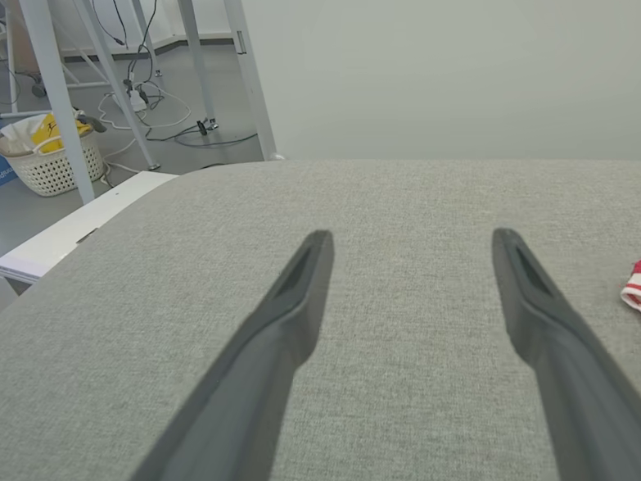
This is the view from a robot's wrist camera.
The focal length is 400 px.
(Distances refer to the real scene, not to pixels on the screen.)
Q: How far is pixel (x=543, y=356) away from pixel (x=296, y=38)? Answer in a sentence.
A: The Euclidean distance from pixel (x=543, y=356) to pixel (x=296, y=38) measures 25.1 inches.
Q: How far is pixel (x=98, y=479) away from pixel (x=59, y=2)? Answer in a sentence.
A: The Euclidean distance from pixel (x=98, y=479) to pixel (x=59, y=2) measures 123.5 inches.
Q: How far is pixel (x=462, y=149) away from pixel (x=282, y=142)? Answer in a sentence.
A: The Euclidean distance from pixel (x=462, y=149) to pixel (x=282, y=142) measures 12.8 inches.
